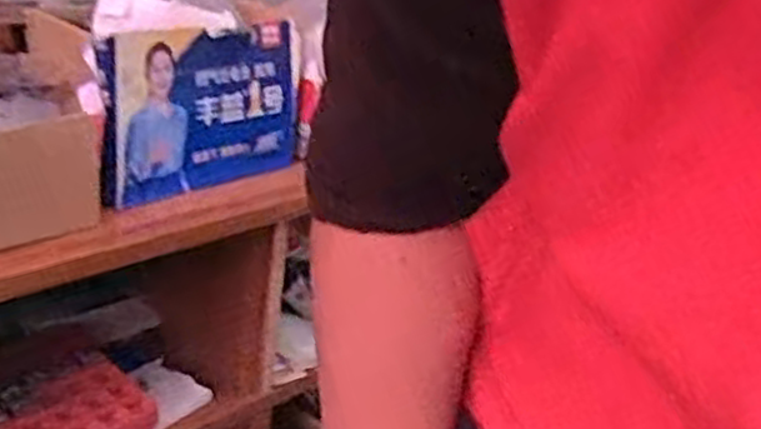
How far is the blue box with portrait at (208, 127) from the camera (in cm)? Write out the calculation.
Opposite edges: (104, 116), (298, 116)
True span ≈ 16.9 cm
Span in pixels = 298 - 104 = 194 px
Focal length ≈ 890 px
Distance from the camera = focal length × true span / span in pixels = 890 × 16.9 / 194 = 77.5 cm
